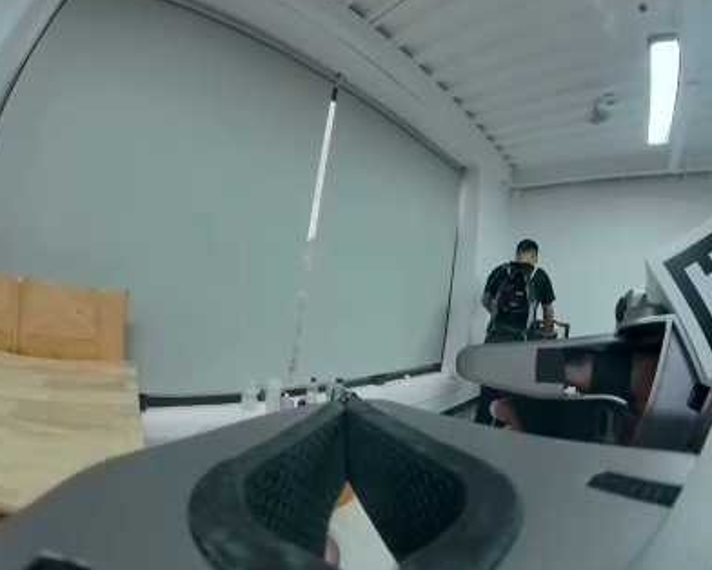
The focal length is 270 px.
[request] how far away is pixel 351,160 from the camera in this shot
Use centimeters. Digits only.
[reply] 180.3
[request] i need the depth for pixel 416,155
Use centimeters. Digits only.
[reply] 229.5
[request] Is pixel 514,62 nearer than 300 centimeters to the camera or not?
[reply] yes
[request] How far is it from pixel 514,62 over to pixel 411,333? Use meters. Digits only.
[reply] 2.387
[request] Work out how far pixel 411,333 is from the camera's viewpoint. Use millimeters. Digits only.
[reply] 2413
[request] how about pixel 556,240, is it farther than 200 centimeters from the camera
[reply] yes
